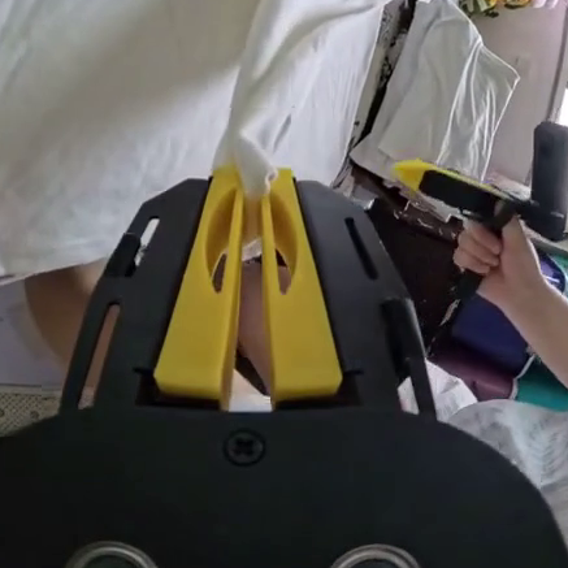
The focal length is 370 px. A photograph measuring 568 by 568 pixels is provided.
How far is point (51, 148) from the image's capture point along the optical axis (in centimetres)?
18.5

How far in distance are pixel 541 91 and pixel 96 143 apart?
2.159m

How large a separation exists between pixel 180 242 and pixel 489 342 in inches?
65.25

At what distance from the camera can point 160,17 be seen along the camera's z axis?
0.192 metres

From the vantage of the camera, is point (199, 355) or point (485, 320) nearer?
point (199, 355)

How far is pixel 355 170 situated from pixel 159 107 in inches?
22.45

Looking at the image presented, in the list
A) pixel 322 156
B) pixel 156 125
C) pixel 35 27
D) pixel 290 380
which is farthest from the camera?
pixel 322 156

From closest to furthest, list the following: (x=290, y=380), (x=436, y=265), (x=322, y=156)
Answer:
1. (x=290, y=380)
2. (x=322, y=156)
3. (x=436, y=265)

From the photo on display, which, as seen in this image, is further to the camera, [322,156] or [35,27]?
[322,156]

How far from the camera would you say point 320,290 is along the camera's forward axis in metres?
0.086

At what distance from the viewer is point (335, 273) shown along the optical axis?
0.291ft

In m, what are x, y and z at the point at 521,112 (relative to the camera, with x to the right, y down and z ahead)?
(1.306, -0.802, 1.580)

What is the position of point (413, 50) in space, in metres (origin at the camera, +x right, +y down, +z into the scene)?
(0.276, -0.446, 0.604)

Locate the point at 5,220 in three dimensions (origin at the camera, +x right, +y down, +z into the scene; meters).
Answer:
(-0.172, -0.027, 0.186)

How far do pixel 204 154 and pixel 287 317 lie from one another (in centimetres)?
26.8

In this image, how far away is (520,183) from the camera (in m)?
1.718

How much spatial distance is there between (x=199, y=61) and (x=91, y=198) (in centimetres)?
13.7

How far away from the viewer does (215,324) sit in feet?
0.257

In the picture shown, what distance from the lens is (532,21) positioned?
4.389 feet

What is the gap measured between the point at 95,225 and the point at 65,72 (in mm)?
116

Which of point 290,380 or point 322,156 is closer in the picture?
point 290,380

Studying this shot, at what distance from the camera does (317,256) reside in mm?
92

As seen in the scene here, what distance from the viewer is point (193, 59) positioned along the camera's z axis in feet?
0.775
